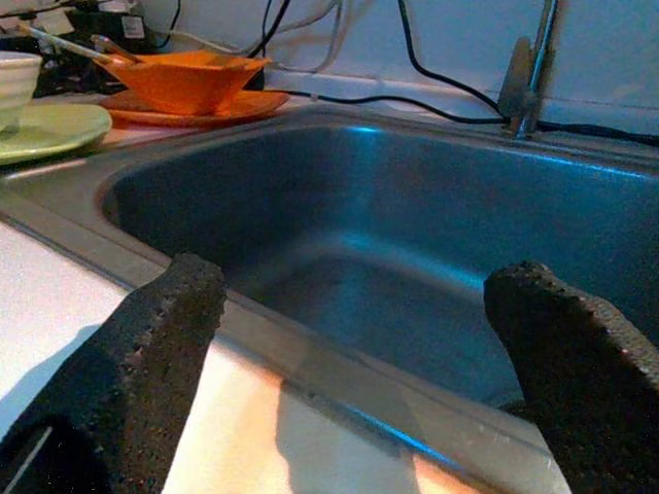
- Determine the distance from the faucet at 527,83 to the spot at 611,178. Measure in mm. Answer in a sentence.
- distance from the faucet at 527,83 to the spot at 611,178 is roughly 122 millimeters
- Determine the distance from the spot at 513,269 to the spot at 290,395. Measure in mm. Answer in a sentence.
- distance from the spot at 513,269 to the spot at 290,395 is roughly 74 millimeters
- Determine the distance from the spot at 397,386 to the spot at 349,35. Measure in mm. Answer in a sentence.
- distance from the spot at 397,386 to the spot at 349,35 is roughly 539 millimeters
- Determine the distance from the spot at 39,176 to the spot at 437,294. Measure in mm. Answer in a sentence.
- distance from the spot at 39,176 to the spot at 437,294 is roughly 389 millimeters
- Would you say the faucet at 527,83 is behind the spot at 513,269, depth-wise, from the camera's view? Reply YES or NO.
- YES
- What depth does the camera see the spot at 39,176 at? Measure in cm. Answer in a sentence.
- The spot at 39,176 appears at a camera distance of 29.1 centimeters.
